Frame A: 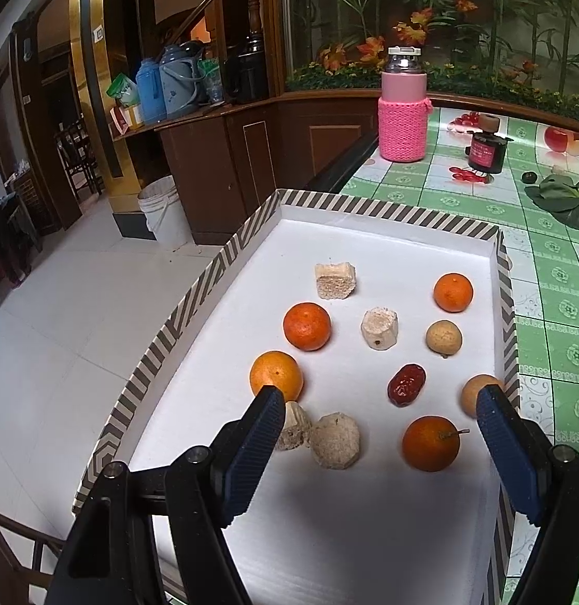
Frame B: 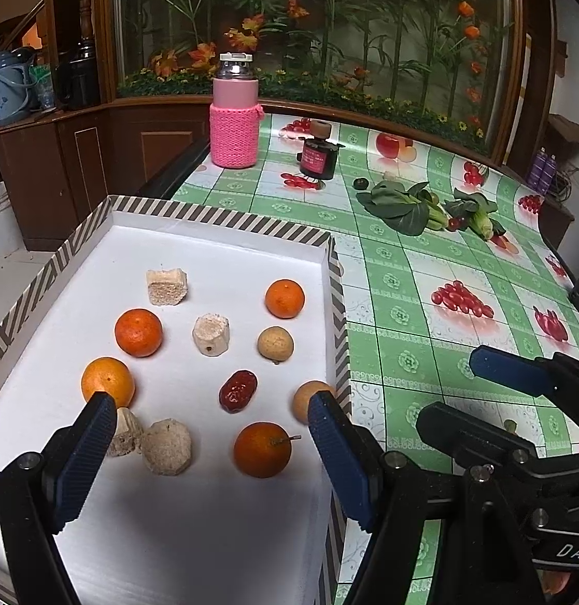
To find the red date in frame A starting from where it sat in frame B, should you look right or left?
right

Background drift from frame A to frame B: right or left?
left

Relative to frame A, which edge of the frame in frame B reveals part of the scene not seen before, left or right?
right

